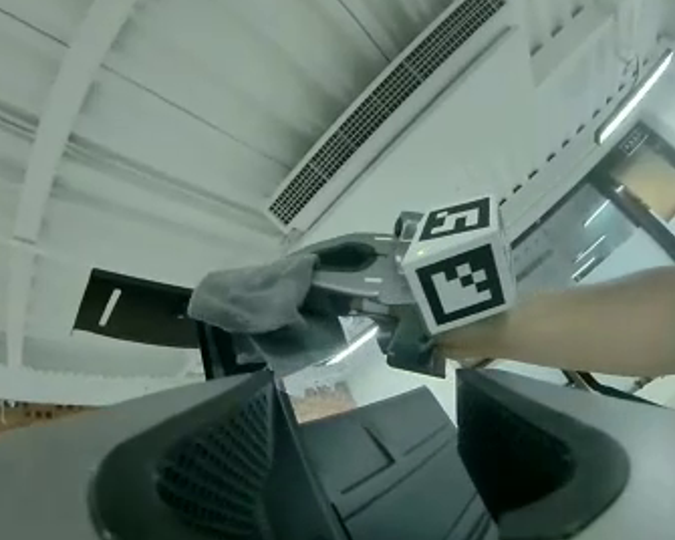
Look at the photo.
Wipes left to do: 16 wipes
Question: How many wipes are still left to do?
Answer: 16 wipes

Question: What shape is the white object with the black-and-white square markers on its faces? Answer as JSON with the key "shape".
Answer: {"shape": "cube"}

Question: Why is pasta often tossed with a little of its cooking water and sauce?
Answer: The starch helps the sauce cling.

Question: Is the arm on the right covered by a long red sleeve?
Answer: No, the forearm is bare.

Question: Between pixel (408, 468) and the cloth at (264, 293), what's closest to the camera? Tell me briefly.
Answer: The cloth at (264, 293).

Question: Verify: pixel (268, 454) has smaller depth from the camera than pixel (428, 43). Return a boolean.
Answer: True

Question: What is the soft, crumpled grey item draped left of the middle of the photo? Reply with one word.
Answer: Cloth

Question: Tell me the distance from the camera to pixel (369, 357). [centimeters] Tell me briefly.
Answer: 404.8 centimetres.

